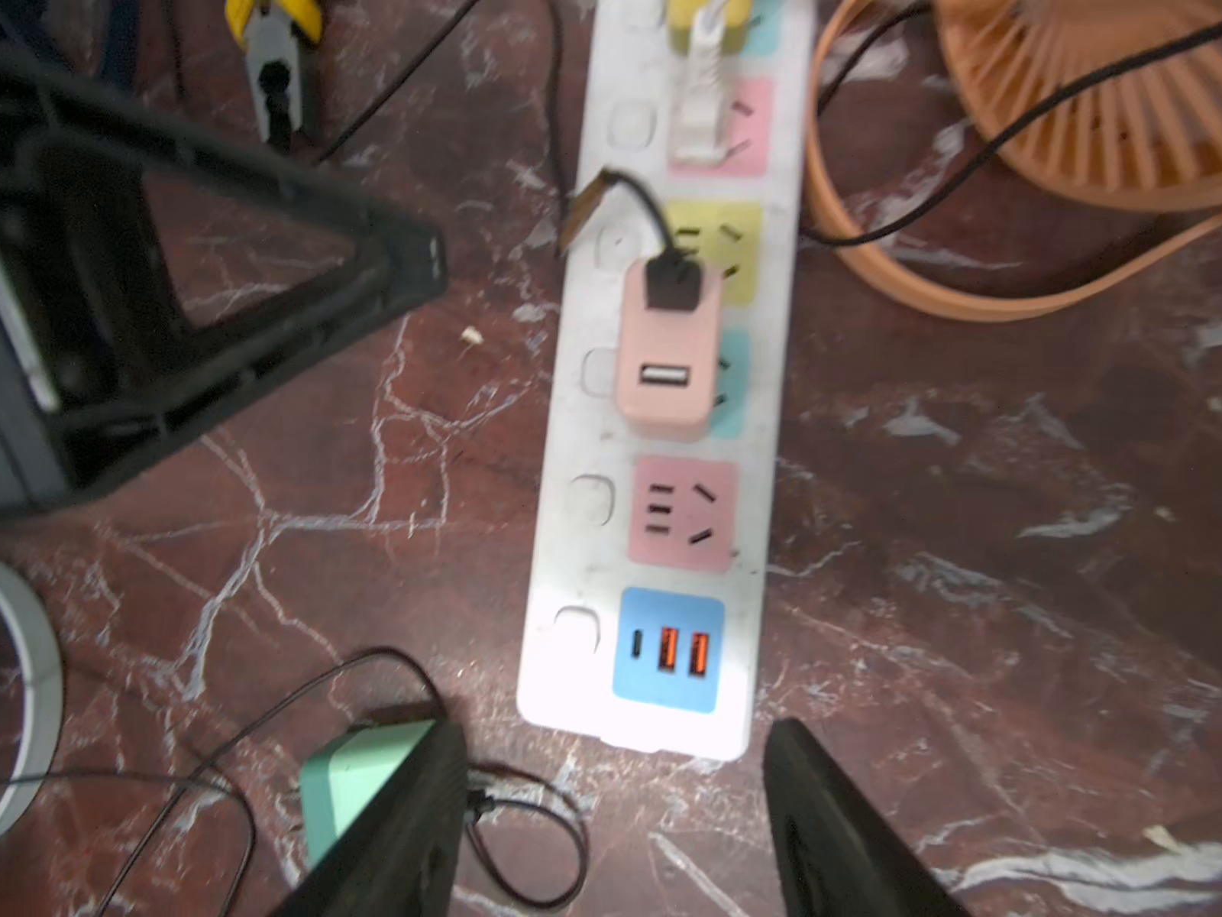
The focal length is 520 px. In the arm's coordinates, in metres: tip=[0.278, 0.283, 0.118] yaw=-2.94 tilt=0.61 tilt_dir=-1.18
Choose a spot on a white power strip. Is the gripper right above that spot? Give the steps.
White power strip: at (638, 603)
Going straight down, the gripper lands at: (646, 650)
Offset right in the image ≈ -0.003 m
Offset up in the image ≈ 0.014 m
Image right, in the arm's axes = (cos(yaw), sin(yaw)) = (cos(-2.94), sin(-2.94)) = (-0.980, -0.200)
Image up, in the arm's axes = (-sin(yaw), cos(yaw)) = (0.200, -0.980)
Move = offset right × image right + offset up × image up = -0.003 × (-0.980, -0.200) + 0.014 × (0.200, -0.980) = (0.006, -0.013) m
Target = tip + move = (0.278, 0.283) + (0.006, -0.013) = (0.284, 0.270) m
Length of the move = √(0.006² + (-0.013)²) = 0.014 m
Lined up (within 0.02 m)? 0.014 < 0.02, so yes
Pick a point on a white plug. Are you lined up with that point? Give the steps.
White plug: at (699, 119)
Going straight down, the gripper lands at: (646, 650)
Offset right in the image ≈ 0.018 m
Offset up in the image ≈ 0.165 m
Image right, in the arm's axes = (cos(yaw), sin(yaw)) = (cos(-2.94), sin(-2.94)) = (-0.980, -0.200)
Image up, in the arm's axes = (-sin(yaw), cos(yaw)) = (0.200, -0.980)
Move = offset right × image right + offset up × image up = 0.018 × (-0.980, -0.200) + 0.165 × (0.200, -0.980) = (0.015, -0.165) m
Target = tip + move = (0.278, 0.283) + (0.015, -0.165) = (0.293, 0.118) m
Length of the move = √(0.015² + (-0.165)²) = 0.166 m
Lined up (within 0.02 m)? 0.166 ≥ 0.02, so no
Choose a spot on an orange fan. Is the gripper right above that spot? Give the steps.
Orange fan: at (1218, 93)
Going straight down, the gripper lands at: (646, 650)
Offset right in the image ≈ 0.153 m
Offset up in the image ≈ 0.144 m
Image right, in the arm's axes = (cos(yaw), sin(yaw)) = (cos(-2.94), sin(-2.94)) = (-0.980, -0.200)
Image up, in the arm's axes = (-sin(yaw), cos(yaw)) = (0.200, -0.980)
Move = offset right × image right + offset up × image up = 0.153 × (-0.980, -0.200) + 0.144 × (0.200, -0.980) = (-0.121, -0.172) m
Target = tip + move = (0.278, 0.283) + (-0.121, -0.172) = (0.157, 0.111) m
Length of the move = √((-0.121)² + (-0.172)²) = 0.210 m
Lined up (within 0.02 m)? 0.210 ≥ 0.02, so no
